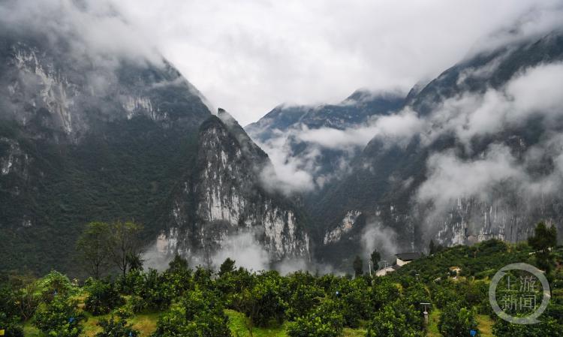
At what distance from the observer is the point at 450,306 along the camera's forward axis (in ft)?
64.3

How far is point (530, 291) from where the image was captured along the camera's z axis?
69.3 ft

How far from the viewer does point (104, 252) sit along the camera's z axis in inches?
1571

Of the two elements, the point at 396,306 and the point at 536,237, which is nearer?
the point at 396,306

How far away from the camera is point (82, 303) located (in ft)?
73.4

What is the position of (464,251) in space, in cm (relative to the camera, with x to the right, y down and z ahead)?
(3031, 1382, 6103)

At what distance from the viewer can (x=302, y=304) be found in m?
19.8

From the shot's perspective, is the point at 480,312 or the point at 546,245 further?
the point at 546,245

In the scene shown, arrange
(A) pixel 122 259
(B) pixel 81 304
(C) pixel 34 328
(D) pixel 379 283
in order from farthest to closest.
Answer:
(A) pixel 122 259, (D) pixel 379 283, (B) pixel 81 304, (C) pixel 34 328

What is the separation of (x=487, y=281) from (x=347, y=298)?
23.4 m

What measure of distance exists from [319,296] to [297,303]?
7.24 feet

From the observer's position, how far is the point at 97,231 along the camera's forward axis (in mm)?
40500

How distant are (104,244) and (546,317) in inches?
1533

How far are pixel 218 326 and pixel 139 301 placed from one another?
312 inches

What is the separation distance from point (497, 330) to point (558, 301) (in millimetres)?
10426

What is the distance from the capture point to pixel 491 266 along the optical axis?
4394 cm

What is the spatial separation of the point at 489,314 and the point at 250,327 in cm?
1580

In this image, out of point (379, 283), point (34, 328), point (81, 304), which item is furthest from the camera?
point (379, 283)

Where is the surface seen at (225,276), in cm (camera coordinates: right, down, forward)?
(-399, 771, 2625)

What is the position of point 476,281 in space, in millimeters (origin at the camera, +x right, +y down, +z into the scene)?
(20511, 11856, 38750)

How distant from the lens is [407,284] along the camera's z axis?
3075 cm

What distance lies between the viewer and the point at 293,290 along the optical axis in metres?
21.4
